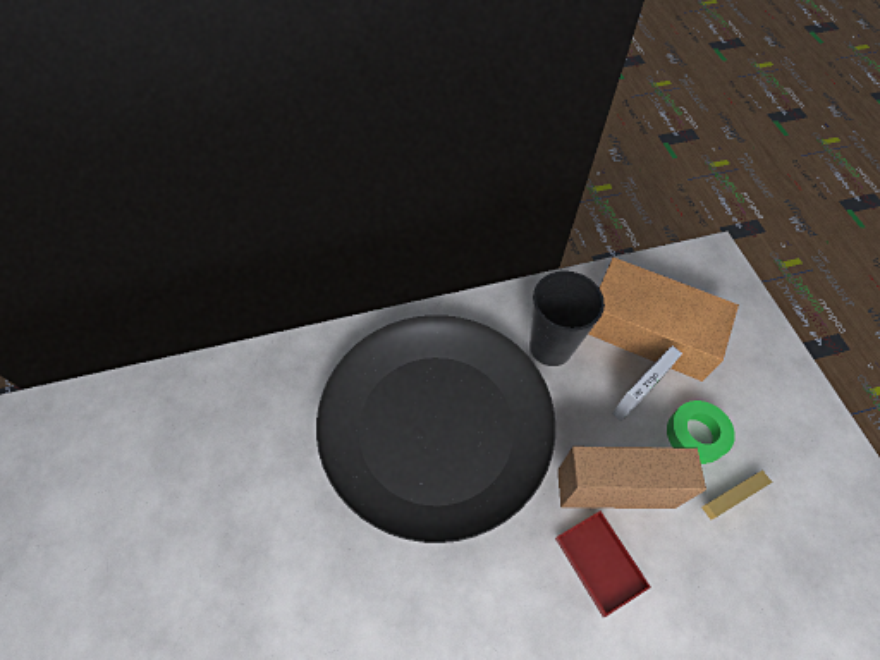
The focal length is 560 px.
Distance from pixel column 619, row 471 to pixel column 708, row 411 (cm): 15.0 cm
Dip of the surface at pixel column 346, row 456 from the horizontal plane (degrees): 28°
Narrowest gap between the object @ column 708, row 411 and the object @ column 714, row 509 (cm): 2.8 cm
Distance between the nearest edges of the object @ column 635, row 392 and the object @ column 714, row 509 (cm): 10.6 cm
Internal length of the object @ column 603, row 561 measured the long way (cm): 7.1 cm
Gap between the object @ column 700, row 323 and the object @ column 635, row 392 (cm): 1.0 cm
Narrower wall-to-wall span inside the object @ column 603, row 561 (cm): 4.5 cm
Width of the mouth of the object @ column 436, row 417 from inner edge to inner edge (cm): 22.9 cm
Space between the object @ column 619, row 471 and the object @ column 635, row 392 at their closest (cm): 5.1 cm
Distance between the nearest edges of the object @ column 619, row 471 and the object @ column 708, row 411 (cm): 2.3 cm
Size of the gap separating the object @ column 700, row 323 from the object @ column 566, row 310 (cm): 1.0 cm
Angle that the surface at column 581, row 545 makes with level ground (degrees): 0°
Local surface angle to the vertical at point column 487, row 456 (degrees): 90°
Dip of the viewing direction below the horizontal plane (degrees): 60°
